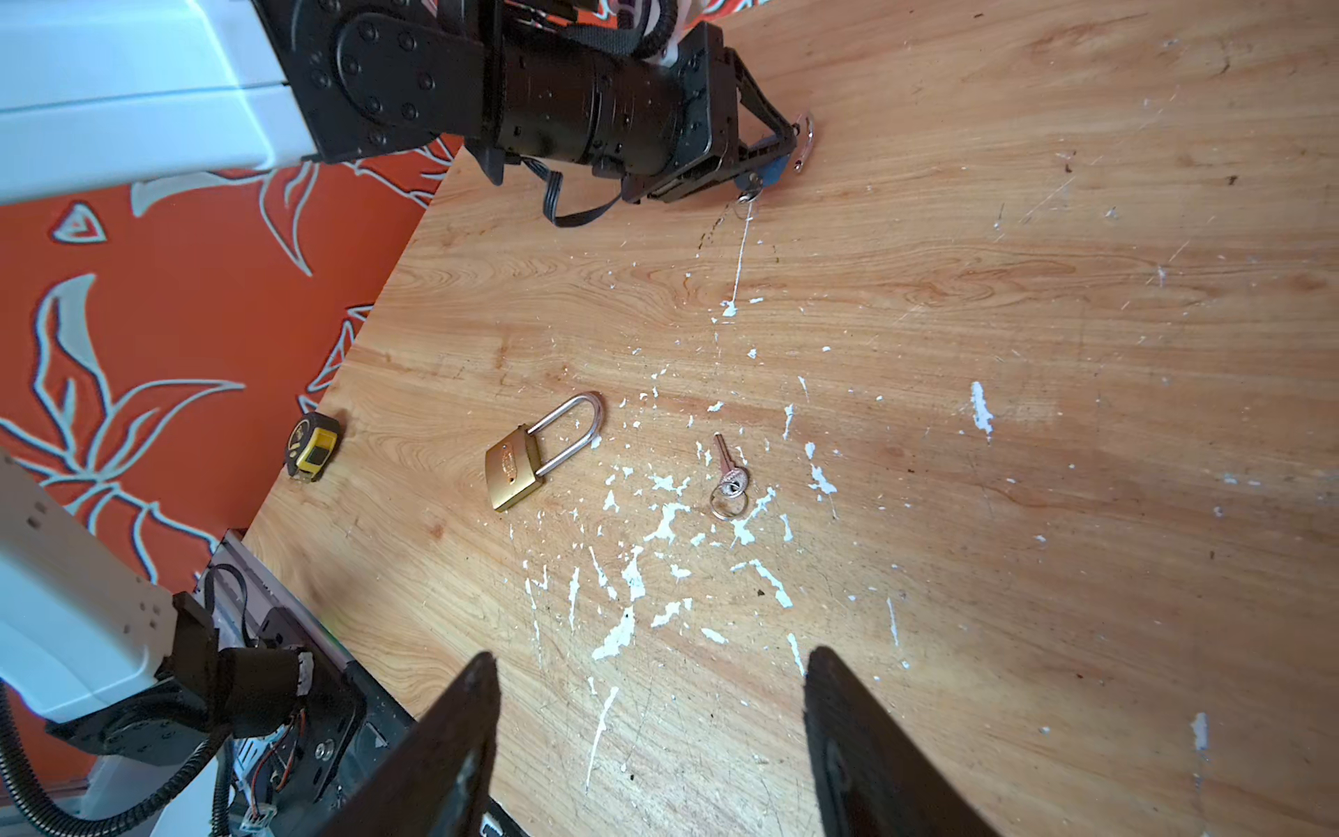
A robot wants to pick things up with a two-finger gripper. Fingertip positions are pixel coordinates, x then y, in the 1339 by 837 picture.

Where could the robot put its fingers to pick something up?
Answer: [[540, 415], [557, 481]]

